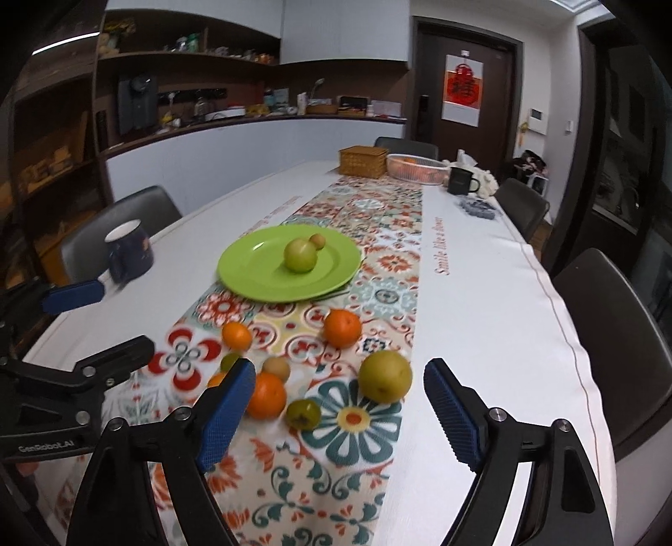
In terms of depth, which comes first from the camera: the large yellow-green pear near (385, 376) or the long worktop near (483, 294)? the large yellow-green pear
Which one's further back, the patterned tile runner near (370, 261) or the black mug near (461, 181)? the black mug
Which of the white basket near (416, 168) or the green fruit near (299, 256) is the shorter distance from the camera? the green fruit
What depth does the camera see the wicker box near (363, 162) at? 858 millimetres
Identify whichever of the spot at pixel (412, 213) and the spot at pixel (386, 311) lies farther from the camera. the spot at pixel (412, 213)
Find the distance between the navy mug near (128, 252) and the camera. 329 millimetres
